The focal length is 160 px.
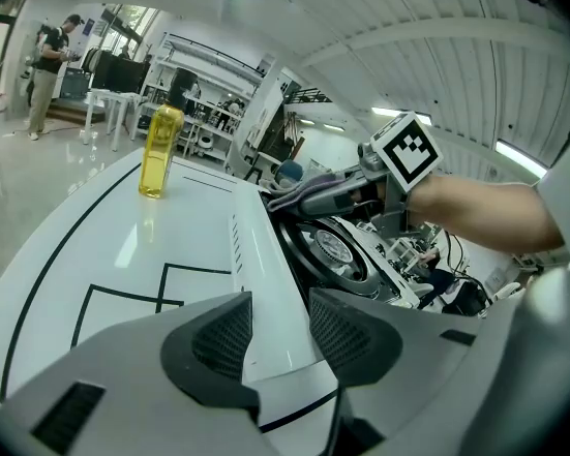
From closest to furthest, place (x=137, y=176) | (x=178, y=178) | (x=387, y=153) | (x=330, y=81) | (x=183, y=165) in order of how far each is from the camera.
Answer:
(x=387, y=153)
(x=137, y=176)
(x=178, y=178)
(x=183, y=165)
(x=330, y=81)

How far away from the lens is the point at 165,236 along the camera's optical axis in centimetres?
18.9

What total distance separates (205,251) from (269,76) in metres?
3.92

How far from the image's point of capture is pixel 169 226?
0.20 metres

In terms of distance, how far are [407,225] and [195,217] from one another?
13.53 inches

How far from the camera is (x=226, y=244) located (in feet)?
0.81

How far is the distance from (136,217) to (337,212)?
0.30 meters

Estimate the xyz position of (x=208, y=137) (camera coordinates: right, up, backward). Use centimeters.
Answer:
(-154.4, 183.0, -265.3)

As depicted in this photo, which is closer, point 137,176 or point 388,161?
point 388,161

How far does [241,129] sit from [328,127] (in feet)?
13.27

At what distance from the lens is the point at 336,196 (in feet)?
0.64

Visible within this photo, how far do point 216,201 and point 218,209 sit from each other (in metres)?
0.03

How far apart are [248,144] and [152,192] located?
21.633 feet

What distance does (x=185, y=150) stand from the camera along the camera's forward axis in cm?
212.6

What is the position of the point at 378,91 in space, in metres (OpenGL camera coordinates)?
(1.954, 2.767, -2.273)

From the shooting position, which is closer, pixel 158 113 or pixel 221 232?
pixel 158 113

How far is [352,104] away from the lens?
11.343 ft

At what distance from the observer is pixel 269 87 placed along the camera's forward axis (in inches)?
101.45

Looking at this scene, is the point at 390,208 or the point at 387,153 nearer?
the point at 387,153

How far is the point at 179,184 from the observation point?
298mm

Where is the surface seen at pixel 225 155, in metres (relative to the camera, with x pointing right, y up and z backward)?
(-1.338, 1.613, -3.132)

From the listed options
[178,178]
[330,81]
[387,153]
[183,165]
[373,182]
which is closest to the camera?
[387,153]

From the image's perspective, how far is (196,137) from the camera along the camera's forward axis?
233.6 centimetres
